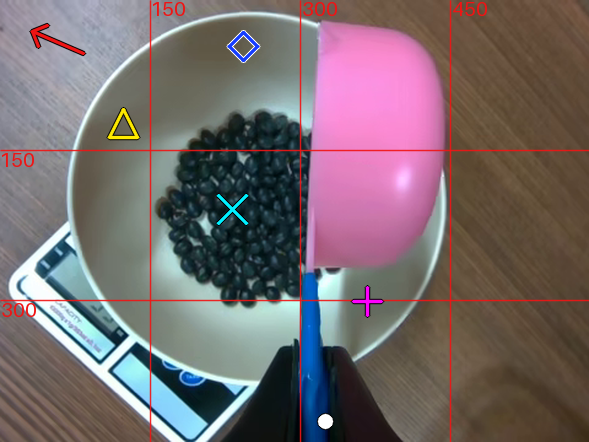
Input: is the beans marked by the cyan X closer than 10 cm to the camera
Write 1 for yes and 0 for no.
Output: 0
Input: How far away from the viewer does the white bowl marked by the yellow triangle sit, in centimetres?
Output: 18.7
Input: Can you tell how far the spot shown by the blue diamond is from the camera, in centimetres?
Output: 19.8
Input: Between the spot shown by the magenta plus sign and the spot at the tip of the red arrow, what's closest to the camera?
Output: spot shown by the magenta plus sign
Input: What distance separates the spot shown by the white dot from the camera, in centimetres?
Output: 7.1
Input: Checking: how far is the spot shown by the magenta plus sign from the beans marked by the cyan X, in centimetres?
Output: 9.1
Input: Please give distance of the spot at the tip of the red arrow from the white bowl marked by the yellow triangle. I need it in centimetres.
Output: 14.7
